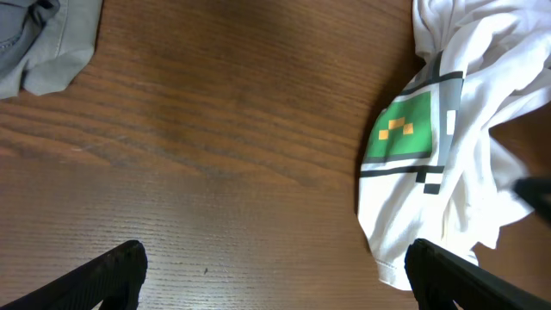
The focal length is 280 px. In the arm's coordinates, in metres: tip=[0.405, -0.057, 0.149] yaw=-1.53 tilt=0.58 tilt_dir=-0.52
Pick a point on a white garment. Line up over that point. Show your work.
White garment: at (450, 207)
Going straight down, the gripper lands at: (216, 197)
Error right in the image ≈ 0.192 m
Error up in the image ≈ -0.007 m
Image right, in the arm's axes = (cos(yaw), sin(yaw)) = (cos(-1.53), sin(-1.53)) = (0.041, -0.999)
Image up, in the arm's axes = (-sin(yaw), cos(yaw)) = (0.999, 0.041)
Move = error right · image right + error up · image up = 0.192 · (0.041, -0.999) + (-0.007) · (0.999, 0.041) = (0.001, -0.192) m
New position = tip + move = (0.405, -0.057) + (0.001, -0.192) = (0.406, -0.249) m
Distance to move = √(0.001² + (-0.192)²) = 0.192 m
Lined up before the move (within 0.02 m)? 0.192 ≥ 0.02, so no
